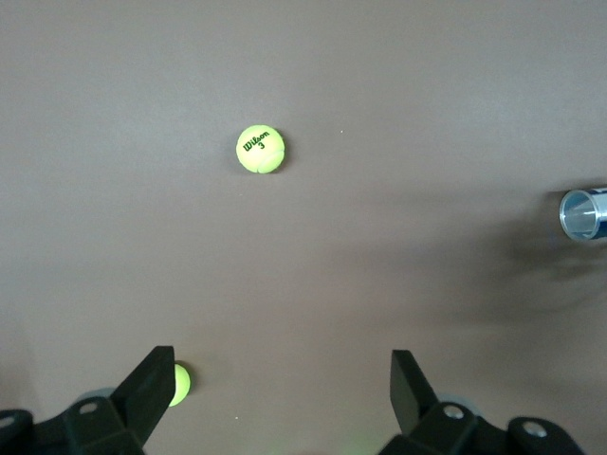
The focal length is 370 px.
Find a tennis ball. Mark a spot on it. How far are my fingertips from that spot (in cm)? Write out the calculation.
Where the fingertips would meet: pixel (283, 370), depth ≈ 16.4 cm
Tennis ball: pixel (260, 147), depth ≈ 50.4 cm
Ahead = object depth - fingertip depth = 50.4 - 16.4 = 34.0 cm
Right of the fingertips ≈ -5.3 cm
Down from the fingertips ≈ -17.8 cm
Straight-line distance = √(ahead² + right² + down²) = √(34.0² + (-5.3)² + (-17.8)²) = 38.7 cm
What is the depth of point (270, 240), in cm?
59.3
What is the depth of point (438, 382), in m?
0.634
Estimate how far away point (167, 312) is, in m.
0.622
